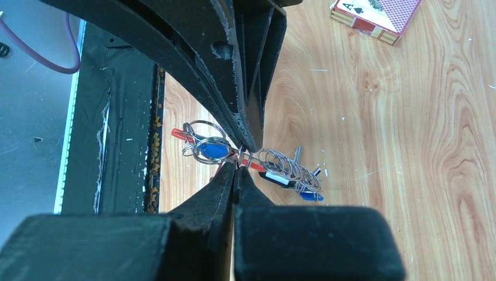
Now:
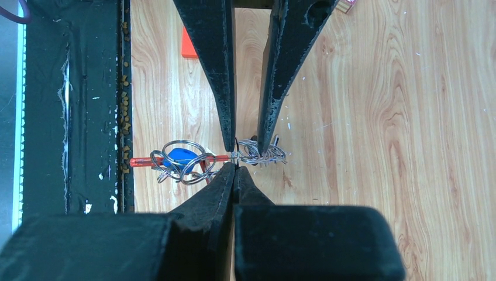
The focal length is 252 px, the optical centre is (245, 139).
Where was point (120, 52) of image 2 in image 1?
[155, 94]
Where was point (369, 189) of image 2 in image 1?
[433, 255]
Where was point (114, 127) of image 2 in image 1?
[144, 168]
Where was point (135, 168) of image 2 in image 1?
hidden
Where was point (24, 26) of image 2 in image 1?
[77, 75]
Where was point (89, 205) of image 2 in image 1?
hidden
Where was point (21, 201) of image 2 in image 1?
hidden
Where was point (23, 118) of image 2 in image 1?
[67, 158]
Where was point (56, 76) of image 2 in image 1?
[97, 119]
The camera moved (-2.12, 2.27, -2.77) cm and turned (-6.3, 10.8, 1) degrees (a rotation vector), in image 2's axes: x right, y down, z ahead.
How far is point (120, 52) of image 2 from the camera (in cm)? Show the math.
In image 1: (155, 94)
Lens distortion: small
With the camera's turn undone = (155, 94) rotated by (6.3, -10.8, -1) degrees = (92, 61)
Disparity in x = 92 - 120 = -28 px
Pixels from centre = 92 - 245 = -153 px
Depth = (focal length * move right - pixels from centre * move ahead) / disparity = (252 * (-2.12) - (-153) * (-2.77)) / (-28) = (-534.24 - 423.81) / (-28) = -958.05 / (-28) = 34.2 cm
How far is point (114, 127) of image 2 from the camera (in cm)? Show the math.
In image 1: (144, 168)
Lens distortion: small
With the camera's turn undone = (144, 168) rotated by (6.3, -10.8, -1) degrees = (85, 144)
Disparity in x = 85 - 114 = -29 px
Pixels from centre = 85 - 245 = -160 px
Depth = (focal length * move right - pixels from centre * move ahead) / disparity = (252 * (-2.12) - (-160) * (-2.77)) / (-29) = (-534.24 - 443.2) / (-29) = -977.44 / (-29) = 33.7 cm
